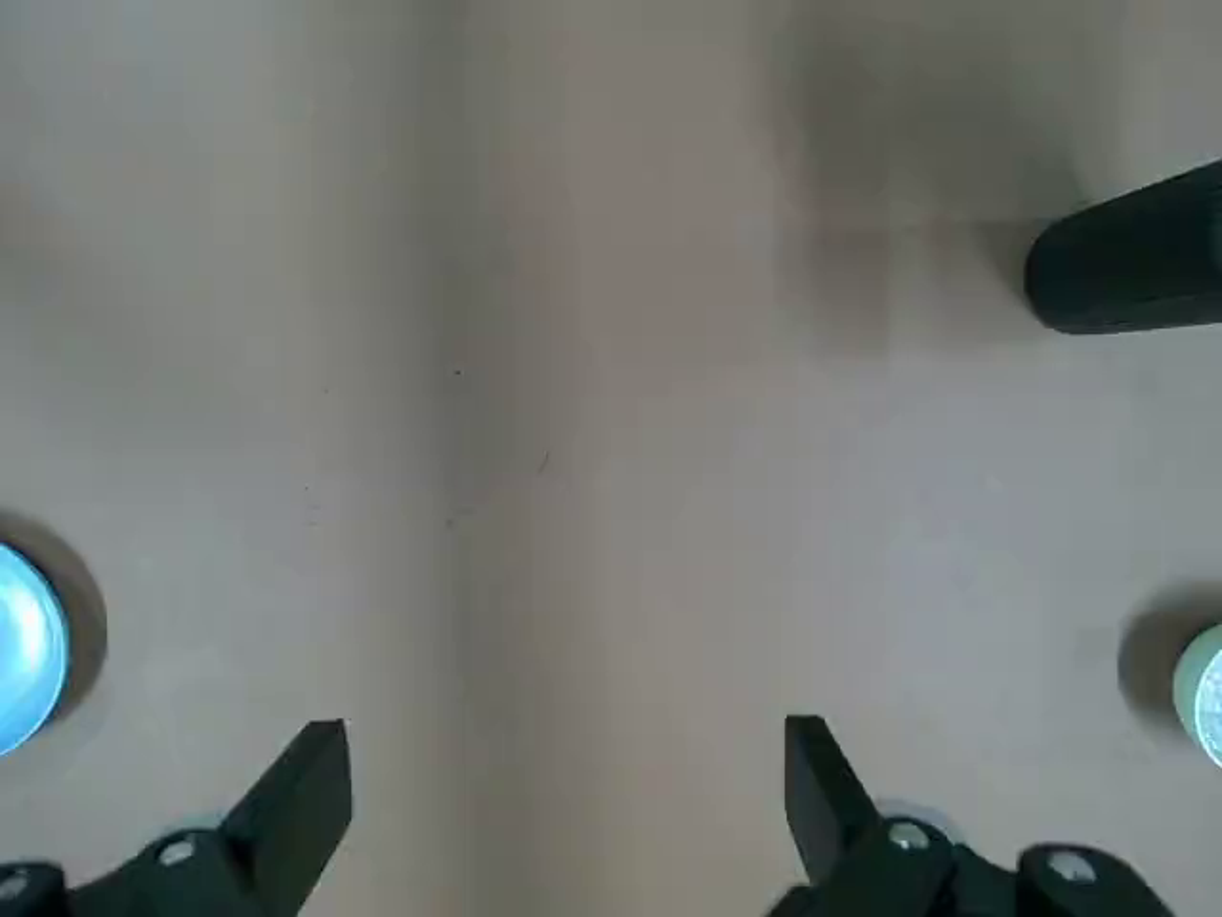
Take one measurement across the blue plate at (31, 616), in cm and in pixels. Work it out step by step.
Physical span ≈ 13.2 cm
Opposite edges: (34, 566), (34, 732)
Apparent span = 732 - 566 = 166 px
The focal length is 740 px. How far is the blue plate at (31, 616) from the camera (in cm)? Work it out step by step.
Distance = focal length · physical span / apparent span = 740 · 13.2 / 166 = 58.8 cm
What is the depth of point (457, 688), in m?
0.615
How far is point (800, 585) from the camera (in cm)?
61.3
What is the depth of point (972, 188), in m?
0.587
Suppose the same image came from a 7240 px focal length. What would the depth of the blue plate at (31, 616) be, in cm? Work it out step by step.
Distance = focal length · physical span / apparent span = 7240 · 13.2 / 166 = 575.7 cm
